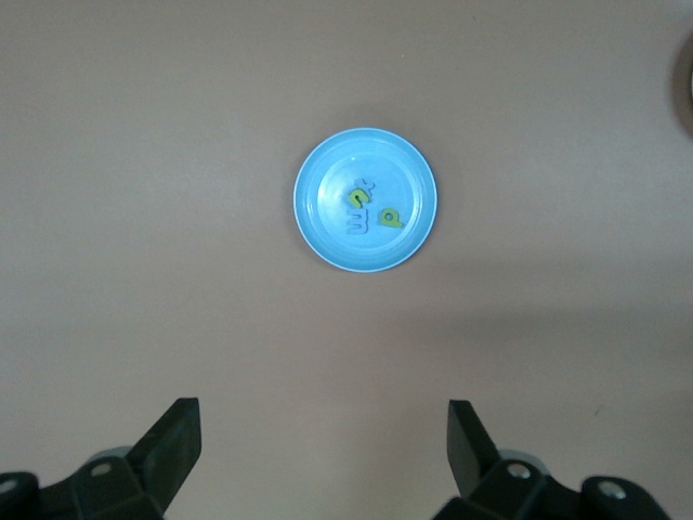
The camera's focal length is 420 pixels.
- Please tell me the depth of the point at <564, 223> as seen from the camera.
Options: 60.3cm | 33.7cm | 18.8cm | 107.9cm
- 60.3cm
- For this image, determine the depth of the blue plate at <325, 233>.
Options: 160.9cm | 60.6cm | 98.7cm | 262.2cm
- 60.6cm
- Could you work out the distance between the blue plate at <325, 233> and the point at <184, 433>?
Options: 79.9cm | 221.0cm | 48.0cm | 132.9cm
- 48.0cm
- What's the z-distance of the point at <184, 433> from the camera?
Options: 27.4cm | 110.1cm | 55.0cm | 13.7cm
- 13.7cm
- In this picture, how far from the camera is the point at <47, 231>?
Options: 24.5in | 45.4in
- 24.5in
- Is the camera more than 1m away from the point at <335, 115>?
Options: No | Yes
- No
